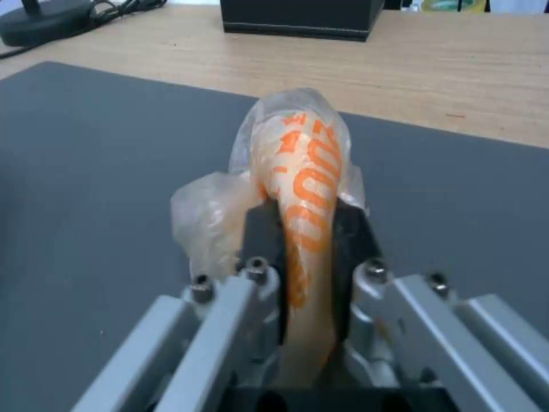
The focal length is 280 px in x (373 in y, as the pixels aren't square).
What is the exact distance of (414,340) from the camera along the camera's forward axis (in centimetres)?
6.5

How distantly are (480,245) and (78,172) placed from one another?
0.838 feet

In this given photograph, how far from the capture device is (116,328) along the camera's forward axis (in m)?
0.12

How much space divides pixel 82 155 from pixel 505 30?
0.43m

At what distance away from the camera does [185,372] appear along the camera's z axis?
0.173 feet

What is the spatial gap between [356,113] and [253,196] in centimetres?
13.2

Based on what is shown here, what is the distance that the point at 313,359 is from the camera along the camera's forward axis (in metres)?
0.10

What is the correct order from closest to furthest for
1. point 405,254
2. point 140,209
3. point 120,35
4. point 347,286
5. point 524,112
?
point 347,286 → point 405,254 → point 140,209 → point 524,112 → point 120,35

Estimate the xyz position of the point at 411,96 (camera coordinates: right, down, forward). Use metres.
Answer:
(0.112, -0.068, 0.229)

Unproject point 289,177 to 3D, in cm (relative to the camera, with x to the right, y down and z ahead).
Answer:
(0.5, -0.8, 10.9)

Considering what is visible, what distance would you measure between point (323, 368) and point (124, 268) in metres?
0.11

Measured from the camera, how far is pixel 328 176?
11.2 cm

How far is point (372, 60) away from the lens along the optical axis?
0.28 meters

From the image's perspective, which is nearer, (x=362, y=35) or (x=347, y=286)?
(x=347, y=286)

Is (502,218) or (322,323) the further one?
(502,218)

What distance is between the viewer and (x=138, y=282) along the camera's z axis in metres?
0.14

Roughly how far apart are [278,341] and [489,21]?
399 millimetres

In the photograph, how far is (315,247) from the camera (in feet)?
0.32

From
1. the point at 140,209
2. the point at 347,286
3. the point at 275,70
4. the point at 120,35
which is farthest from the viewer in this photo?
the point at 120,35

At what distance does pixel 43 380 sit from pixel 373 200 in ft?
0.55

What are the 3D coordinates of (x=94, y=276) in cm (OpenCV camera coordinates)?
(-9.5, 2.8, 14.3)

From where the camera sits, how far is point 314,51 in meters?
0.31

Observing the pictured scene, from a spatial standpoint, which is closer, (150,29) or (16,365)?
(16,365)
